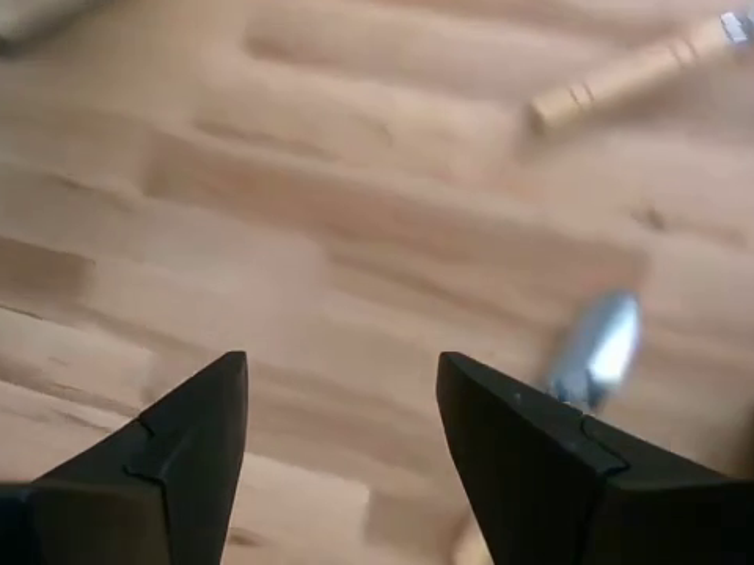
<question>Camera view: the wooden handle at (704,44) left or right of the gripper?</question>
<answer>right</answer>
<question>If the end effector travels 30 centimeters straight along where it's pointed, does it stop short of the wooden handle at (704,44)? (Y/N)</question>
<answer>N</answer>
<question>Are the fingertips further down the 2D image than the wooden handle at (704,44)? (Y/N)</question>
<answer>Y</answer>
